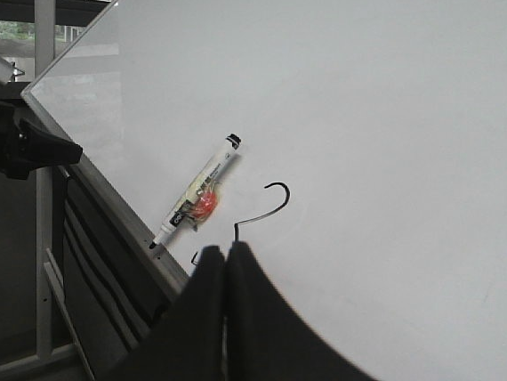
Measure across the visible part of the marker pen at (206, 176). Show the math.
Real span ≈ 13.7 cm
Opposite edges: (150, 248), (238, 137)
Span in pixels = sqrt((238 - 150)^2 + (248 - 137)^2) = 142 px
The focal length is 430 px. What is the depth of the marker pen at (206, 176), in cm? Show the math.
Depth = focal length * real span / span in pixels = 430 * 13.7 / 142 = 41.5 cm
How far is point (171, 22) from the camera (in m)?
0.705
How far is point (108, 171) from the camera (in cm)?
57.0
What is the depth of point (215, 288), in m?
0.088
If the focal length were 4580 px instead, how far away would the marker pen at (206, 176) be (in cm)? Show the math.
Depth = focal length * real span / span in pixels = 4580 * 13.7 / 142 = 441.9 cm
